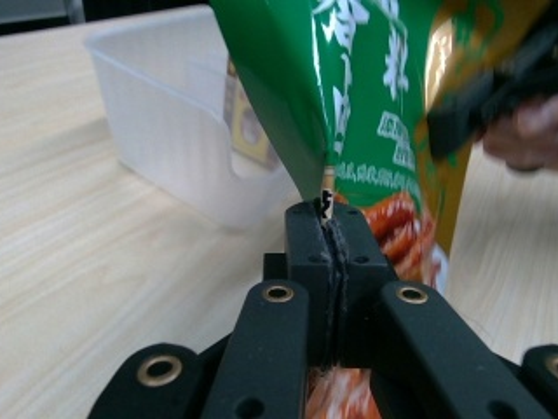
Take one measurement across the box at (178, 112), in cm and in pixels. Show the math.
Real size ~ 16.3 cm
Opposite edges: (136, 21), (232, 226)
Size in the image = sqrt((232 - 136)**2 + (226 - 21)**2) = 226 px
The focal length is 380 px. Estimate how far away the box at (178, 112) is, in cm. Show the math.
Distance from the camera = focal length * real size / size in the image = 380 * 16.3 / 226 = 27.4 cm
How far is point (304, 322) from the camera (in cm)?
6.3
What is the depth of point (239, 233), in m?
0.260
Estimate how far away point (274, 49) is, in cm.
9.8
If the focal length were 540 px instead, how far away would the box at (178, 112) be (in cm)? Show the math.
Distance from the camera = focal length * real size / size in the image = 540 * 16.3 / 226 = 38.9 cm
